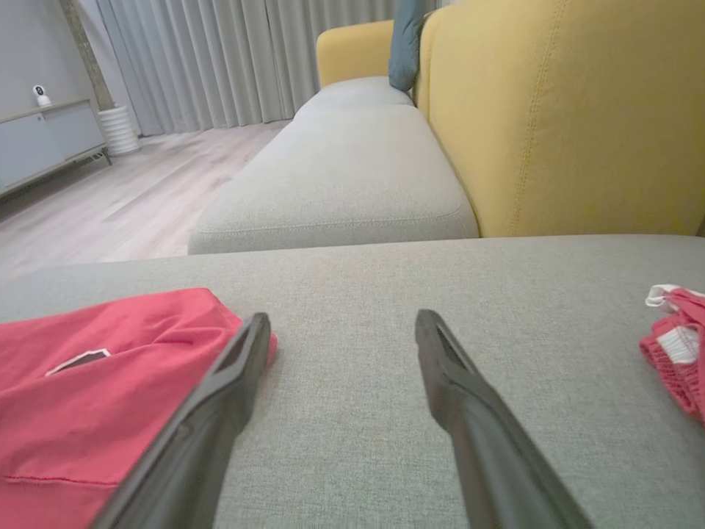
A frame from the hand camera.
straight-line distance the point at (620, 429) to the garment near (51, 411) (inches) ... 14.6
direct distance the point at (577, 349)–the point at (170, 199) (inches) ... 81.8
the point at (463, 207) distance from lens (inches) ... 26.8
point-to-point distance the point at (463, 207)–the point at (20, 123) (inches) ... 108.8
